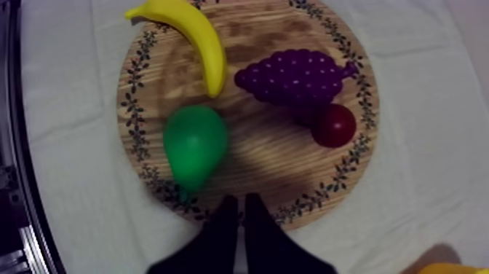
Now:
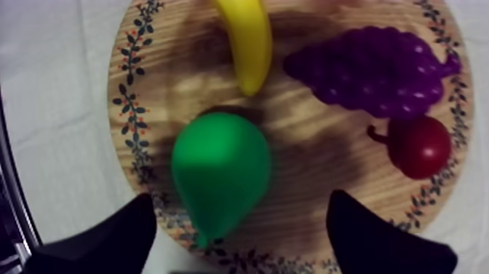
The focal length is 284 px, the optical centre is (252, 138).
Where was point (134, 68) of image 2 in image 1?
[136, 82]
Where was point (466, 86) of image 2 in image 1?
[370, 85]
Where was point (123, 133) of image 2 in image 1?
[127, 125]
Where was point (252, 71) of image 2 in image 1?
[214, 81]
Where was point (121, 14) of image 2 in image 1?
[126, 46]
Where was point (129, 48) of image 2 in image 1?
[133, 69]
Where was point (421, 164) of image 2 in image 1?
[332, 134]
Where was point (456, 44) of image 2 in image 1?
[360, 57]
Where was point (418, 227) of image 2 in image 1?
[344, 188]
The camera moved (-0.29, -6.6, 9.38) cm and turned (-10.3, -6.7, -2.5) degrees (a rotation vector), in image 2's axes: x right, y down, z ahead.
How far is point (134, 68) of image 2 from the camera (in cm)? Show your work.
In image 1: (136, 82)
Lens distortion: too large to triangulate
Depth by eye ≈ 19.2 cm
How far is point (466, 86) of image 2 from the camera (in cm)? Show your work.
In image 1: (370, 85)
Lens distortion: too large to triangulate
Depth by eye ≈ 19.1 cm
